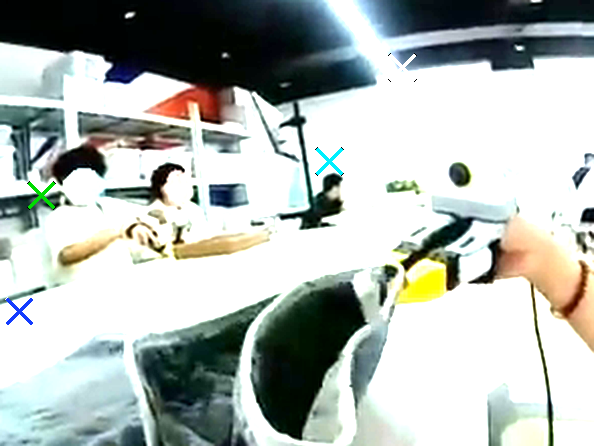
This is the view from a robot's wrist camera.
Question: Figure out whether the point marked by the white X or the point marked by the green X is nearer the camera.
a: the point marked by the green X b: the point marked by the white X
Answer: a

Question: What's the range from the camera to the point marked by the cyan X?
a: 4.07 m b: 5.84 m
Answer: b

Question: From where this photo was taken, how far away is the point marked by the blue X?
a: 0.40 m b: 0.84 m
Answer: b

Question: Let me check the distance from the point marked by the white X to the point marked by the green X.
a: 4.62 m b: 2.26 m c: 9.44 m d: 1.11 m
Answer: a

